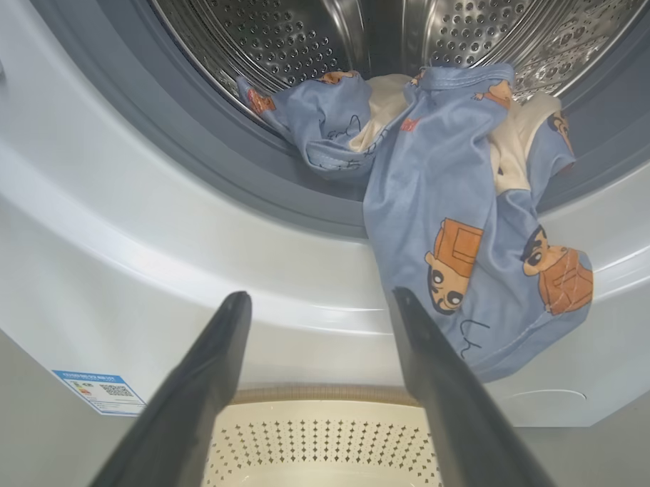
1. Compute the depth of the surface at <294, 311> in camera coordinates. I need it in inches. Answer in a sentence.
The estimated depth of the surface at <294, 311> from the camera is 10.3 inches.
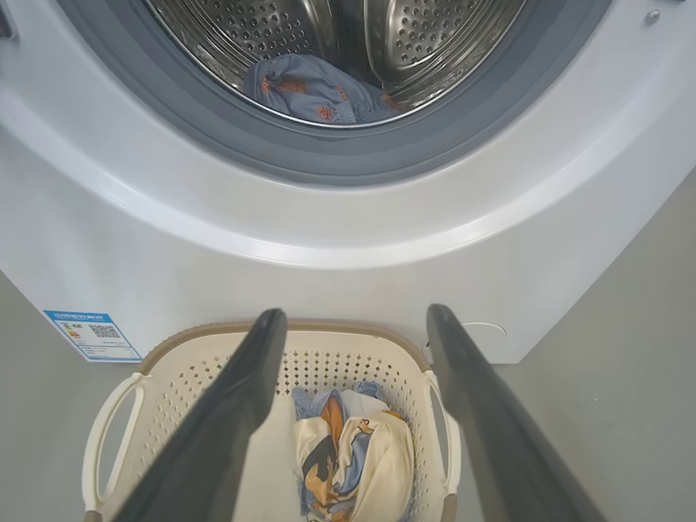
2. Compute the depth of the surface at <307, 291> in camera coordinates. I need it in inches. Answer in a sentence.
The estimated depth of the surface at <307, 291> from the camera is 14.1 inches.
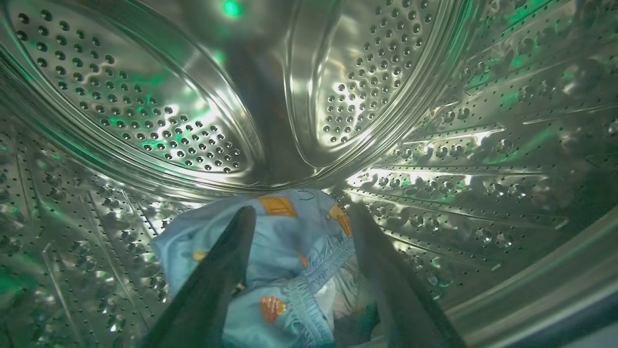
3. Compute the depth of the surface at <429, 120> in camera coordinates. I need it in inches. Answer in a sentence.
The estimated depth of the surface at <429, 120> from the camera is 11.1 inches.
